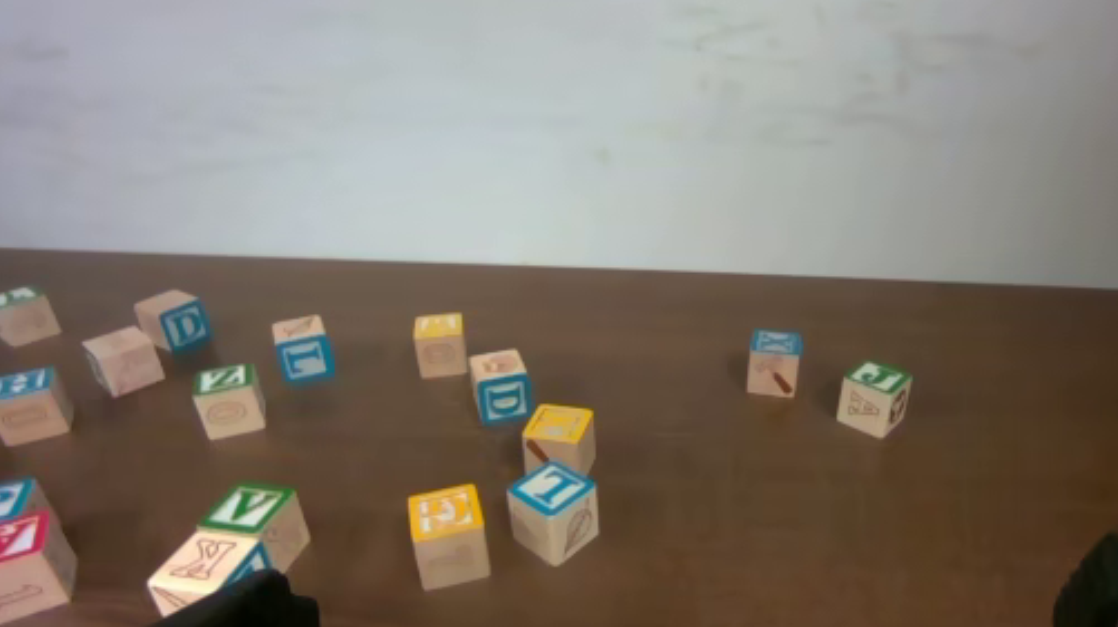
- the wooden cube at [445, 512] real width: 30 mm
- sensor-to-wooden cube at [445, 512] distance: 324 mm
